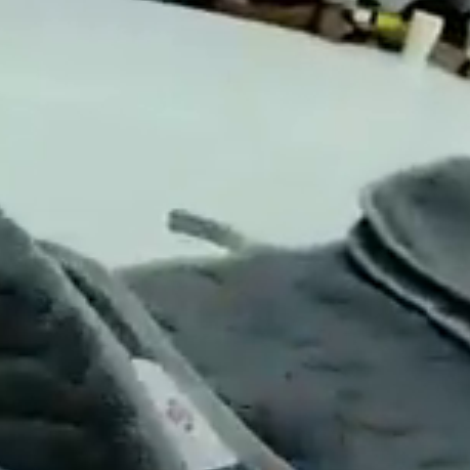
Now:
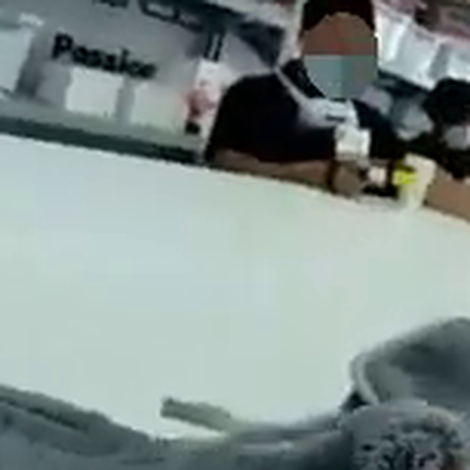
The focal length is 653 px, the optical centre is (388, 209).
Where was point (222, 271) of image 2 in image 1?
[226, 103]
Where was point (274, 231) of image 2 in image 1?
[279, 71]
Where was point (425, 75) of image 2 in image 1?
out of view
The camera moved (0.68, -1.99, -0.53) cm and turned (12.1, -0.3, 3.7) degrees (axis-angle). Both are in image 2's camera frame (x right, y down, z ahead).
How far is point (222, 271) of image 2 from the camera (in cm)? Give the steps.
Same point in image 1: (226, 103)
Lens distortion: too large to triangulate
Depth by eye ≈ 54.7 cm
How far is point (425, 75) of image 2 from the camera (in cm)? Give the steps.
Same point in image 1: out of view, so can't triangulate
Depth by eye ≈ 350.1 cm
